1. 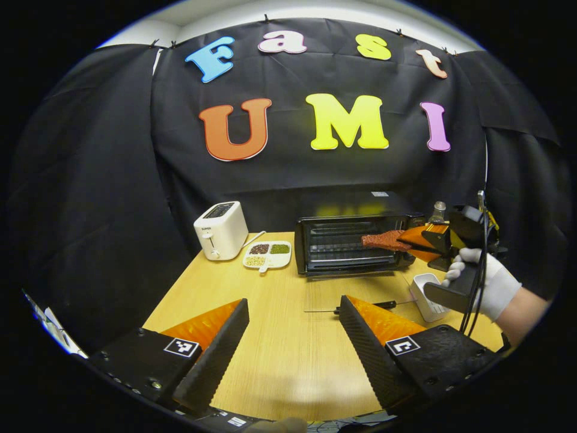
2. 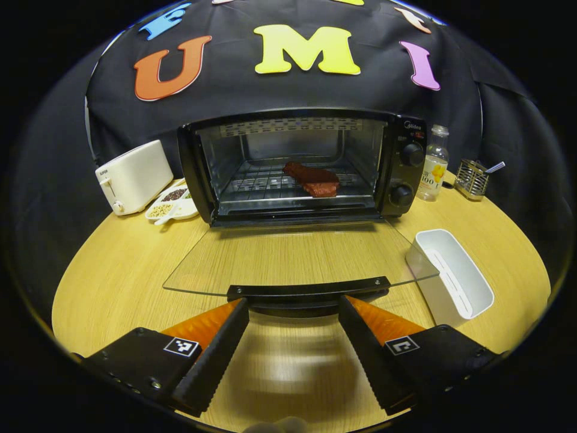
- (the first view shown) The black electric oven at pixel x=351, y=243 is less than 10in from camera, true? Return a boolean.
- False
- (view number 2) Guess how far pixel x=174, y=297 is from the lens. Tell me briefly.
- 7.5in, roughly.
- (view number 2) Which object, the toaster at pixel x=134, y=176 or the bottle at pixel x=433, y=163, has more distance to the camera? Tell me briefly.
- Looks like the toaster.
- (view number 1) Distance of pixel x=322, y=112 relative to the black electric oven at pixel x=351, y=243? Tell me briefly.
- 22.7in
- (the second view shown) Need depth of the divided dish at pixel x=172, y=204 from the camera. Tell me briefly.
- Looks like 14.0in.
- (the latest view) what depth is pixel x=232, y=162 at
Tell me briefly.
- 13.8in or so.
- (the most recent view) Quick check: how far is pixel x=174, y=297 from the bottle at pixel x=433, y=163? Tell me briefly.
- 19.5in or so.
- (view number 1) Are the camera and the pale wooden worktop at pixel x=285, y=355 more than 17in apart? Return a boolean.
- False
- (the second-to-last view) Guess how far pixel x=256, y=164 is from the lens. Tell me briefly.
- Roughly 28.5in from the viewpoint.
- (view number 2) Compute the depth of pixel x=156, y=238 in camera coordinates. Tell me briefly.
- About 11.5in.
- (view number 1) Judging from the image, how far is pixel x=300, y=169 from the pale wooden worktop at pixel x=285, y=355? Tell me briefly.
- Somewhere around 26.9in.
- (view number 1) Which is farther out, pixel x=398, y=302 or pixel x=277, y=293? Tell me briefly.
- Pixel x=277, y=293 is further away.
